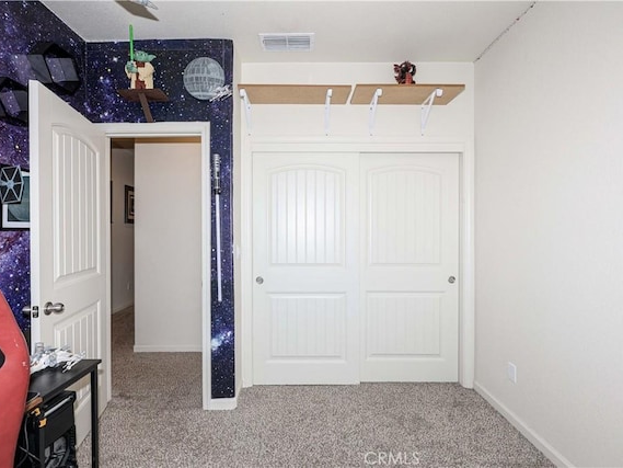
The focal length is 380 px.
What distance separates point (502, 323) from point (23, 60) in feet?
10.5

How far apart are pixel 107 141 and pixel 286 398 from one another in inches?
86.7

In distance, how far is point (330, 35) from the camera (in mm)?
2494

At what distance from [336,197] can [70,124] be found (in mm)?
1823

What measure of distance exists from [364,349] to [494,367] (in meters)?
0.93

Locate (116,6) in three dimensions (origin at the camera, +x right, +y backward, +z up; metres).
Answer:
(-1.13, -2.16, 1.32)

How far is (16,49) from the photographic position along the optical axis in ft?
6.12

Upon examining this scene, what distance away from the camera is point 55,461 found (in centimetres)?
153

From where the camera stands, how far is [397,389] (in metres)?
2.91

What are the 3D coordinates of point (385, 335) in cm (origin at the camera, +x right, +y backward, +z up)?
(59, -307, -82)

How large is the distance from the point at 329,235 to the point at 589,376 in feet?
5.85

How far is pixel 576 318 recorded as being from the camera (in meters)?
1.91

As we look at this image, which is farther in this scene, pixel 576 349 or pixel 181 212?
pixel 181 212

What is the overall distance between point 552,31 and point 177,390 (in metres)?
3.33

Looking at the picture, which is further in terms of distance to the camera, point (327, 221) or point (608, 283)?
point (327, 221)

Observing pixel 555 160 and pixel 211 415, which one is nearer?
pixel 555 160

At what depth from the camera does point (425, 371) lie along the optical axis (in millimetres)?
3074

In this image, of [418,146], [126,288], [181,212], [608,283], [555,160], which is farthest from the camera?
[126,288]

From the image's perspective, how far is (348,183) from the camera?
299 cm

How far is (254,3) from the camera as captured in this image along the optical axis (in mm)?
2158

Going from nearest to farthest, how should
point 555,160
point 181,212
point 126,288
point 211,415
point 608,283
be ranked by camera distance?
point 608,283, point 555,160, point 211,415, point 181,212, point 126,288

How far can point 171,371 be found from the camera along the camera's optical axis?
3.25 m

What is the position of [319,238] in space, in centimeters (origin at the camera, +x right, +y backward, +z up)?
(6, -300, -3)
